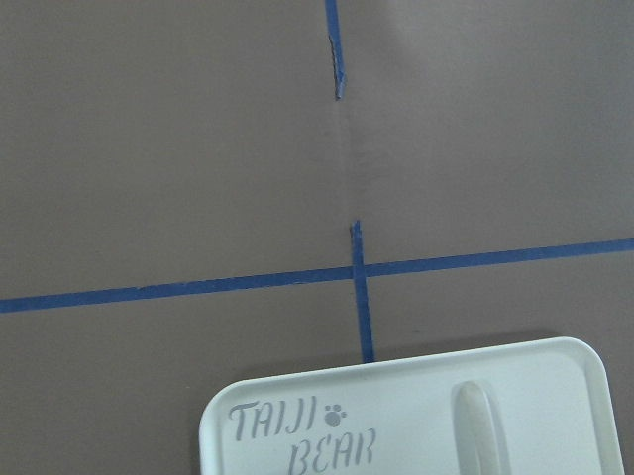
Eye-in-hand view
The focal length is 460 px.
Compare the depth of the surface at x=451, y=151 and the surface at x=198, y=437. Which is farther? the surface at x=451, y=151
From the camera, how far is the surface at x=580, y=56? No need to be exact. approx. 40 cm
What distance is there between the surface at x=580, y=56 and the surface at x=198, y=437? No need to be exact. approx. 43 cm
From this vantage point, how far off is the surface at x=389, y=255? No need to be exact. approx. 35 cm
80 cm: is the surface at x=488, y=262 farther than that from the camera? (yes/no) no
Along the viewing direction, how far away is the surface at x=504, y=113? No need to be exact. approx. 38 cm
